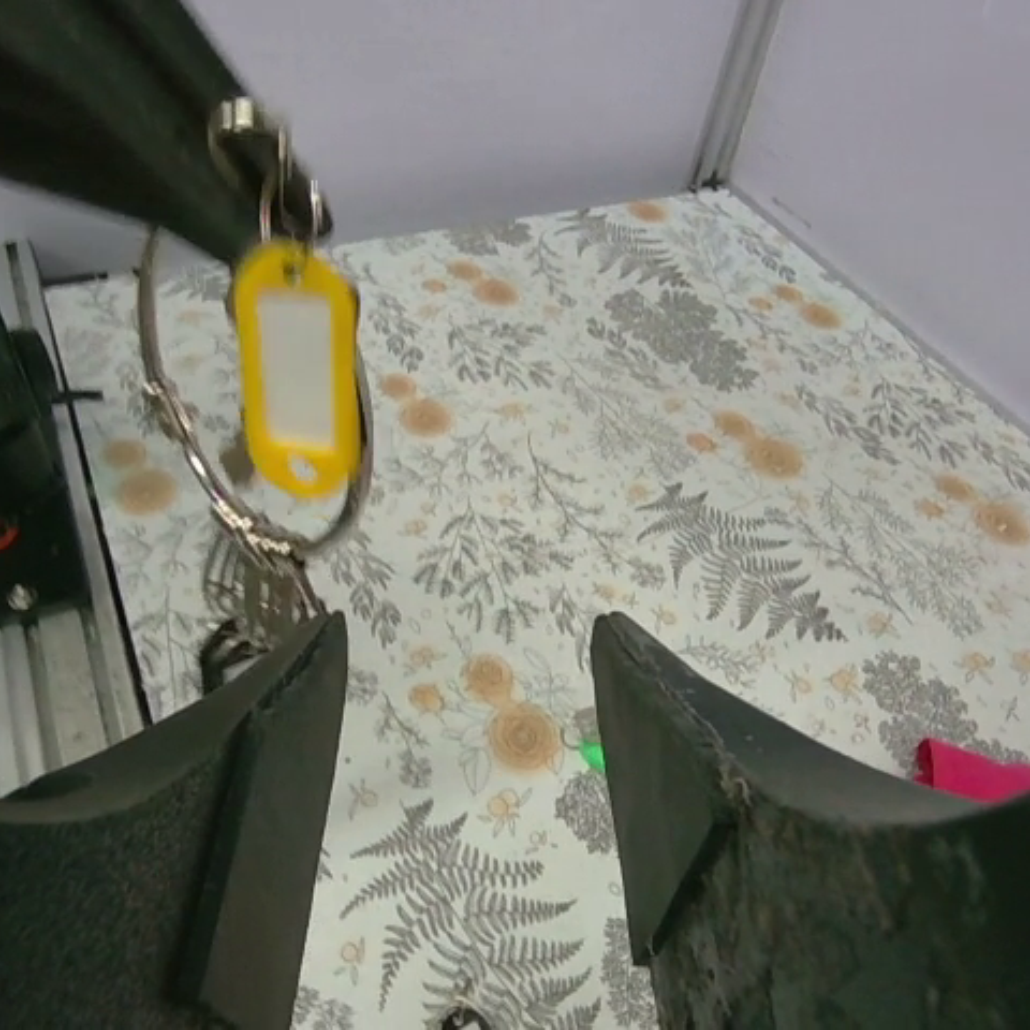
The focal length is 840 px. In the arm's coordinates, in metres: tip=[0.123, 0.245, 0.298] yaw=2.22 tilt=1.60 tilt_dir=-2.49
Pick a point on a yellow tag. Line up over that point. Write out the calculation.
Yellow tag: at (292, 305)
Where the gripper would land: (417, 1007)
Gap right in the image ≈ -0.035 m
Gap up in the image ≈ 0.042 m
Image right, in the arm's axes = (cos(yaw), sin(yaw)) = (cos(2.22), sin(2.22)) = (-0.605, 0.797)
Image up, in the arm's axes = (-sin(yaw), cos(yaw)) = (-0.797, -0.605)
Move = gap right × image right + gap up × image up = -0.035 × (-0.605, 0.797) + 0.042 × (-0.797, -0.605) = (-0.012, -0.053) m
New position = tip + move = (0.123, 0.245) + (-0.012, -0.053) = (0.111, 0.192) m
Distance to move = √((-0.012)² + (-0.053)²) = 0.054 m
Lined up already (within 0.02 m)? 0.054 ≥ 0.02, so no
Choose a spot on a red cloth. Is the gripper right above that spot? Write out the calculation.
Red cloth: at (947, 767)
Where the gripper would land: (417, 1007)
Gap right in the image ≈ 0.278 m
Gap up in the image ≈ 0.117 m
Image right, in the arm's axes = (cos(yaw), sin(yaw)) = (cos(2.22), sin(2.22)) = (-0.605, 0.797)
Image up, in the arm's axes = (-sin(yaw), cos(yaw)) = (-0.797, -0.605)
Move = gap right × image right + gap up × image up = 0.278 × (-0.605, 0.797) + 0.117 × (-0.797, -0.605) = (-0.261, 0.151) m
New position = tip + move = (0.123, 0.245) + (-0.261, 0.151) = (-0.138, 0.396) m
Distance to move = √((-0.261)² + 0.151²) = 0.302 m
Lined up (within 0.02 m)? 0.302 ≥ 0.02, so no
